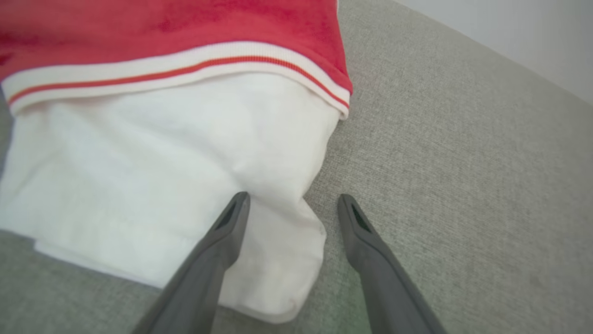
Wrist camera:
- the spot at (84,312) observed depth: 0.08 metres
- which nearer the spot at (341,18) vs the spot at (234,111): the spot at (234,111)
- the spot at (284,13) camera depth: 0.11 metres
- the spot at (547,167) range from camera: 0.15 metres
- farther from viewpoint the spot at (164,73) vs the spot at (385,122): the spot at (385,122)
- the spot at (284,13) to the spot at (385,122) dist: 0.08 metres
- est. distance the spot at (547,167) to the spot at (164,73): 0.24 metres
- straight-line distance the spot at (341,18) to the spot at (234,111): 0.14 metres
